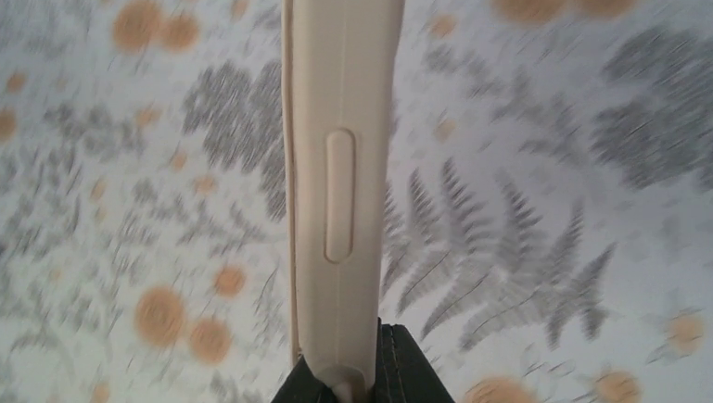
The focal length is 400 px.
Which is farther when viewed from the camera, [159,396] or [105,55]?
[105,55]

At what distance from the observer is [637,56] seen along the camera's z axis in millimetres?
216

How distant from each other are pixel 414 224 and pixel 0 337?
313 millimetres

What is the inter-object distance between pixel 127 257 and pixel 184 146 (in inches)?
3.38

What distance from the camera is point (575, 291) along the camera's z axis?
0.669 feet

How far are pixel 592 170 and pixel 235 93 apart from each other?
225 mm

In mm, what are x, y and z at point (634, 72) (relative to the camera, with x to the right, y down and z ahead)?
(150, -70, 215)

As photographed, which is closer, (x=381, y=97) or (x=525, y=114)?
(x=381, y=97)

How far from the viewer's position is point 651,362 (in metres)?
0.191

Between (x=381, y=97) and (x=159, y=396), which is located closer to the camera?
(x=381, y=97)

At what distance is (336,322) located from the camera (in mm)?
61

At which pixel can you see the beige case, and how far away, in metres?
[340,168], 0.055 metres

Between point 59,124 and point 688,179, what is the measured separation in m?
0.416

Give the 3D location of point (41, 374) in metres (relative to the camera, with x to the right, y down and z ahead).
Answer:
(-0.221, 0.122, 0.273)

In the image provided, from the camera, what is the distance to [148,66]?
0.295 metres

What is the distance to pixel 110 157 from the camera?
0.290 meters

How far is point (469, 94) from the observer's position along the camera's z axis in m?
0.234

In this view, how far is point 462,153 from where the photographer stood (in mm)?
230
